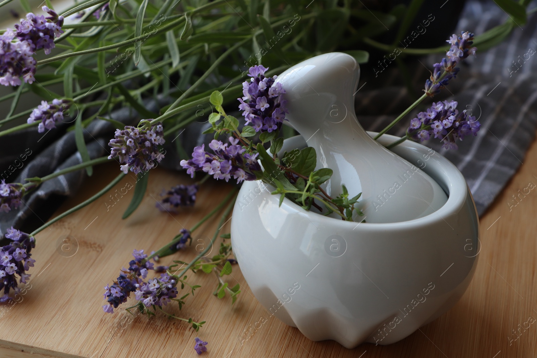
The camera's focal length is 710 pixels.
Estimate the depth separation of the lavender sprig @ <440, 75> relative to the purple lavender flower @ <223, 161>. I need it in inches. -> About 1.7 inches
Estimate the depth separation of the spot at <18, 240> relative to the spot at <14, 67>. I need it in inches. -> About 2.4 inches
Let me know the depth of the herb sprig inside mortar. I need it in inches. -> About 11.7 inches
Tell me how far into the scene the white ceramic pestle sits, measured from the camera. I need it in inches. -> About 12.6 inches
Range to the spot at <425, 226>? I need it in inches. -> About 11.3 inches
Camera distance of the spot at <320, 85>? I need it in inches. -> About 12.2 inches
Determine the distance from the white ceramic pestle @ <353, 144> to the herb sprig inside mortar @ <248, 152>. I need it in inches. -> About 2.1 inches
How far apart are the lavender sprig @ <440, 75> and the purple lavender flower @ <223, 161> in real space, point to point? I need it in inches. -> About 4.5 inches
